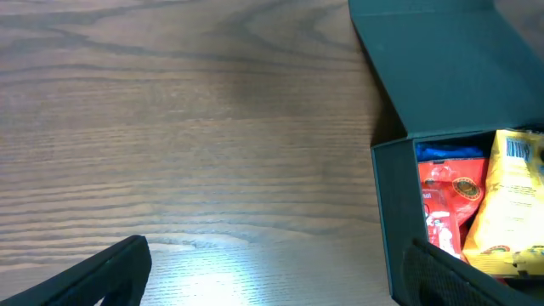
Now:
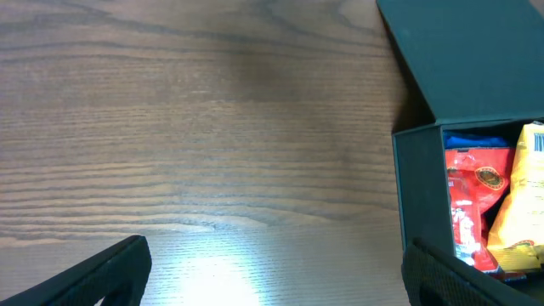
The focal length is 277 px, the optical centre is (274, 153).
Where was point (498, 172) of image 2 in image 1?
[475, 182]
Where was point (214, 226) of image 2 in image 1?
[195, 245]
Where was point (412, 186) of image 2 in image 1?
[391, 199]
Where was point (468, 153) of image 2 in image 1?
[444, 164]
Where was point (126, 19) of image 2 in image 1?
[103, 42]
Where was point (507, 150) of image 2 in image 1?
[482, 160]
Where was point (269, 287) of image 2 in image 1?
[253, 305]
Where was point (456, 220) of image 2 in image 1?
[435, 232]
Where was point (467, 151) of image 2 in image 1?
[443, 163]
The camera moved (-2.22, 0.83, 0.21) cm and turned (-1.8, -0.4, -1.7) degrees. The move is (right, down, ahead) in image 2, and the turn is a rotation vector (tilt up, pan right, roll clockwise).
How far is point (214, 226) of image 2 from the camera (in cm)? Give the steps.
In image 1: (195, 245)
Lens distortion: small
Corrected for the turn = (195, 245) rotated by (1.8, 0.4, 1.7) degrees = (195, 233)
Shift in x = 195 − 214 = -19 px
Pixels from centre = 195 − 274 = -79 px
Depth = (focal length × move right − pixels from centre × move ahead) ÷ shift = (277 × (-2.22) − (-79) × 0.21) ÷ (-19) = (-614.94 − (-16.59)) ÷ (-19) = -598.35 ÷ (-19) = 31.5 cm
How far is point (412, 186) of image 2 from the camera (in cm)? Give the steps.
In image 1: (391, 199)
Lens distortion: small
Corrected for the turn = (391, 199) rotated by (1.8, 0.4, 1.7) degrees = (391, 194)
Shift in x = 391 − 412 = -21 px
Pixels from centre = 391 − 274 = 117 px
Depth = (focal length × move right − pixels from centre × move ahead) ÷ shift = (277 × (-2.22) − 117 × 0.21) ÷ (-21) = (-614.94 − 24.57) ÷ (-21) = -639.51 ÷ (-21) = 30.5 cm
